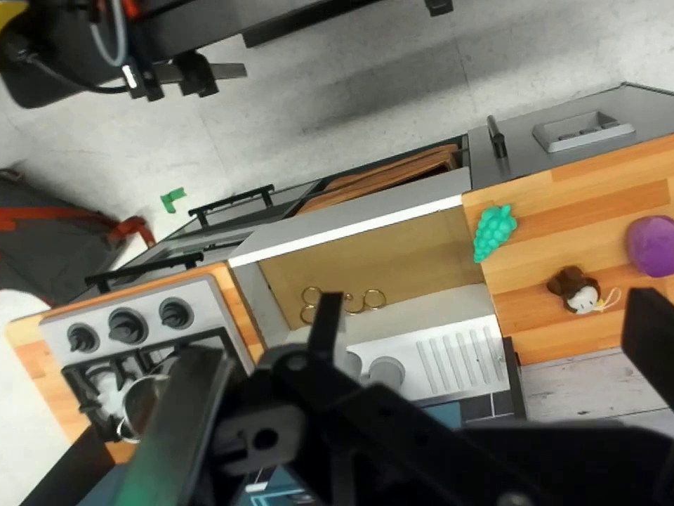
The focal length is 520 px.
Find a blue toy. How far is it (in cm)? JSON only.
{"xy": [494, 232], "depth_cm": 60.5}
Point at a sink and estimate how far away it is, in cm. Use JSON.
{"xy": [401, 253], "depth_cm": 75.1}
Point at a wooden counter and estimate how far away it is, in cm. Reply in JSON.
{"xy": [599, 204], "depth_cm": 59.4}
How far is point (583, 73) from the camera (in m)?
1.080
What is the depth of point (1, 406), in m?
1.662
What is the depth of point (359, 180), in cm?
101.9
